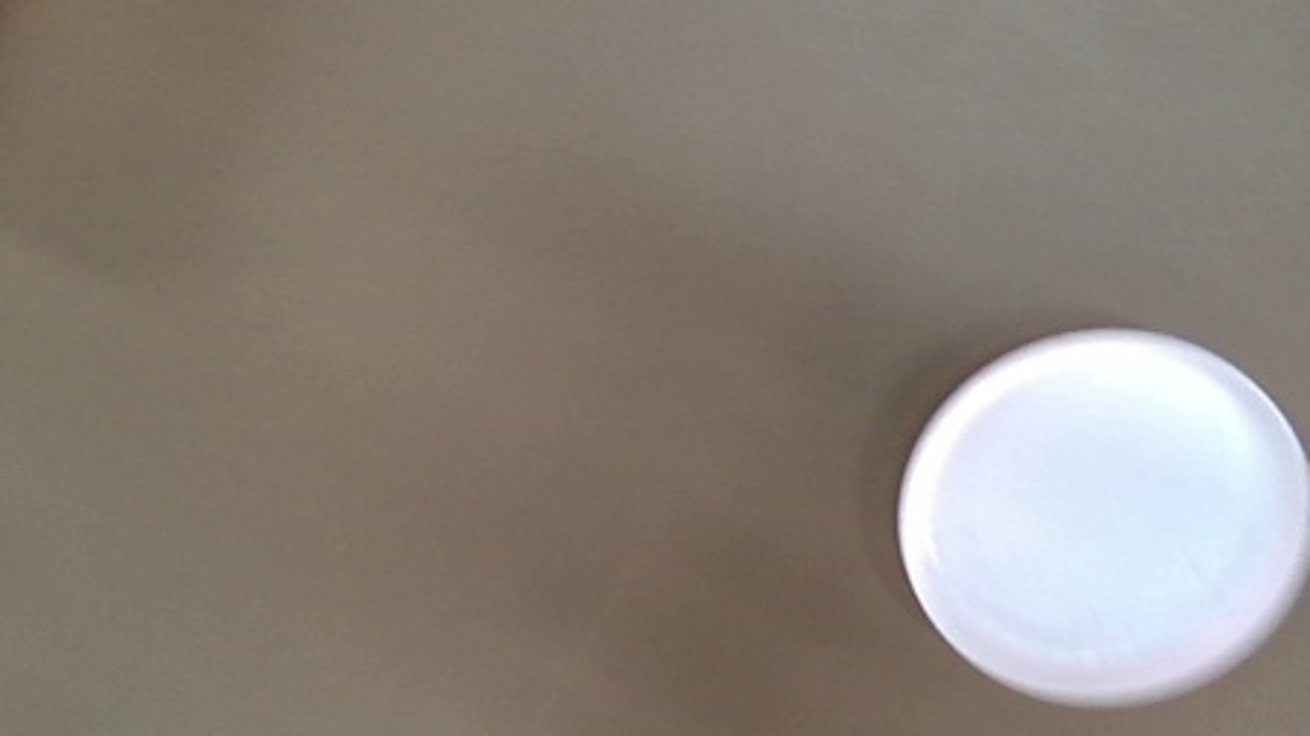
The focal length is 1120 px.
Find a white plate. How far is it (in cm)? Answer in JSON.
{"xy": [1103, 520], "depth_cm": 54.8}
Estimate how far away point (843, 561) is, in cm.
58.9
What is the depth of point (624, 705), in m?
0.647
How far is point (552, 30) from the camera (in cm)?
53.1
